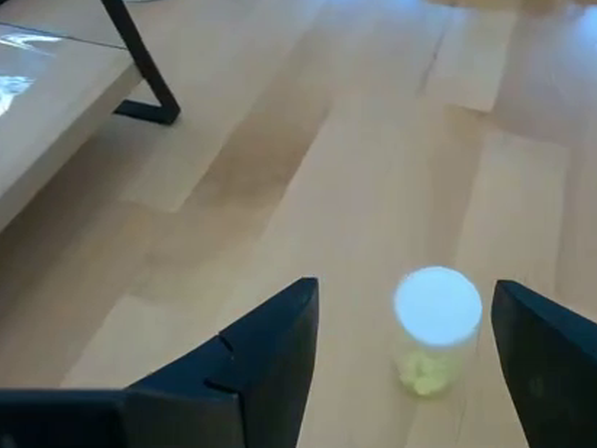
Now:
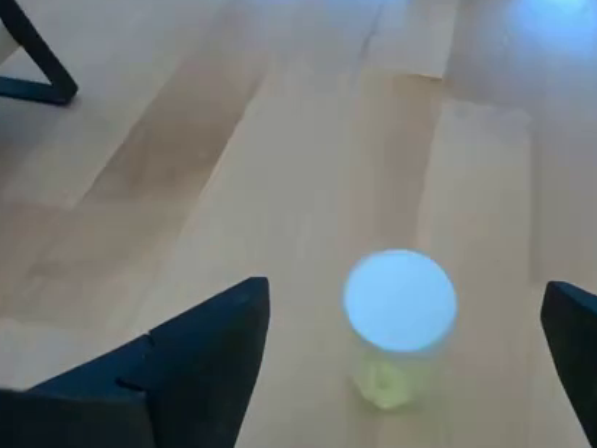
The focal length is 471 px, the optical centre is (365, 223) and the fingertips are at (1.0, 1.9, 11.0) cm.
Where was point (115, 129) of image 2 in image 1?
[210, 146]
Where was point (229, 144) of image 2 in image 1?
[303, 162]
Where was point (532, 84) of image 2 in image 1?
[574, 120]
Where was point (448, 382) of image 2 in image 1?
[476, 377]
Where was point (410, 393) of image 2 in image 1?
[443, 382]
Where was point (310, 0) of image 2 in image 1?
[377, 34]
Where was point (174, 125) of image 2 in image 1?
[258, 143]
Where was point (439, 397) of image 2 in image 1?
[467, 387]
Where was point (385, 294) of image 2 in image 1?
[425, 299]
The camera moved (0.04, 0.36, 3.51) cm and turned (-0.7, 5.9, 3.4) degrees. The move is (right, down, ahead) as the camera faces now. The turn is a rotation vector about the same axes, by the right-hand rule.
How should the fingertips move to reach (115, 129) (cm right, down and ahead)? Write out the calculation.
Same point in image 1: (210, 146)
Lens distortion: small
Without the rotation = (210, 146) rotated by (0.7, -5.9, -3.4) degrees = (149, 148)
Shift in x = 149 - 115 = 34 px
Pixels from centre = 149 - 365 = -216 px
Depth = (focal length * move right - pixels from centre * move ahead) / shift = (471 * 0.04 - (-216) * 3.51) / 34 = (18.84 - (-758.16)) / 34 = 777 / 34 = 22.9 cm
Right of the camera = (x - centre x) * depth / focal length = (115 - 365) * 22.9 / 471 = -12.2 cm
Down from the camera = (y - centre y) * depth / focal length = (129 - 223) * 22.9 / 471 = -4.6 cm
Offset = (right, down, depth) - fingertips = (-12.2, -4.6, 22.9) - (1.0, 1.9, 11.0) = (-13.2, -6.5, 11.9) cm
If I closed now, would that point be between the fingertips? no
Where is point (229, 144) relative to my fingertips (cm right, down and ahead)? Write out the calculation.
Same point in image 1: (303, 162)
Lens distortion: small
Without the rotation = (303, 162) rotated by (0.7, -5.9, -3.4) degrees = (249, 160)
Shift in x = 249 - 229 = 20 px
Pixels from centre = 249 - 365 = -116 px
Depth = (focal length * move right - pixels from centre * move ahead) / shift = (471 * 0.04 - (-116) * 3.51) / 20 = (18.84 - (-407.16)) / 20 = 426 / 20 = 21.3 cm
Right of the camera = (x - centre x) * depth / focal length = (229 - 365) * 21.3 / 471 = -6.2 cm
Down from the camera = (y - centre y) * depth / focal length = (144 - 223) * 21.3 / 471 = -3.6 cm
Offset = (right, down, depth) - fingertips = (-6.2, -3.6, 21.3) - (1.0, 1.9, 11.0) = (-7.2, -5.5, 10.3) cm
If I closed now, would that point be between the fingertips? no
